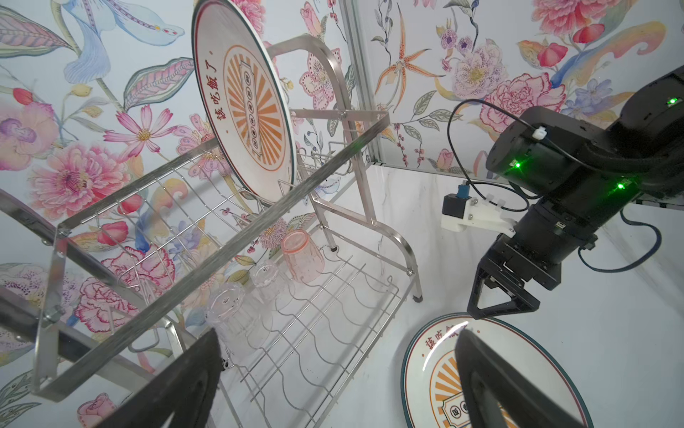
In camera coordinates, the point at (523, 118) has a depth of 24.6 cm.
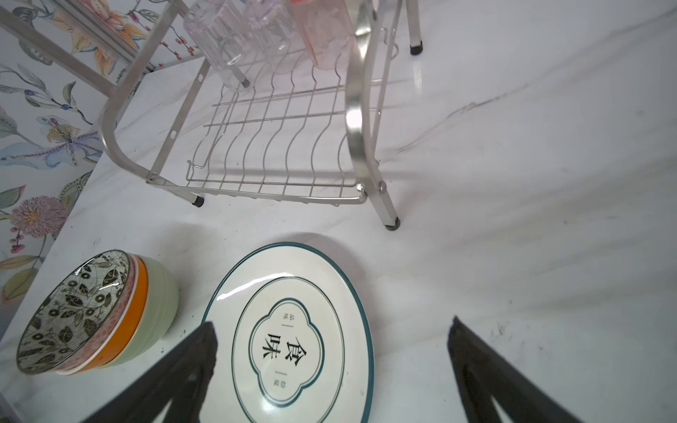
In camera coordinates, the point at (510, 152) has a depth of 22.9 cm.
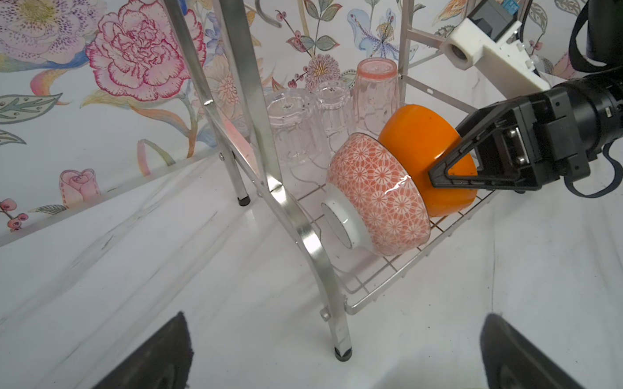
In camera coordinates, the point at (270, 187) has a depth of 21.7 cm.
